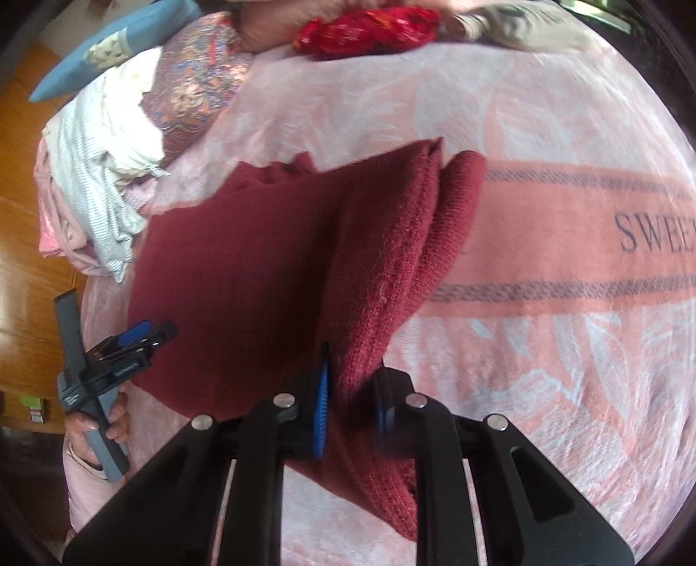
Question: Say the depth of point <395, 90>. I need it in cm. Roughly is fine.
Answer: Close to 27cm.

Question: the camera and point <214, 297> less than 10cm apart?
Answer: No.

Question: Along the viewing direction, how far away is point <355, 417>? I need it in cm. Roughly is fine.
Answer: About 10cm from the camera.

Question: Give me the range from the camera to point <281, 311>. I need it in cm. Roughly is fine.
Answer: It's roughly 21cm from the lens.

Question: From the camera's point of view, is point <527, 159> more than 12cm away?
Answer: Yes.

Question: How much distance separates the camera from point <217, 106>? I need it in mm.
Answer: That's 368mm.

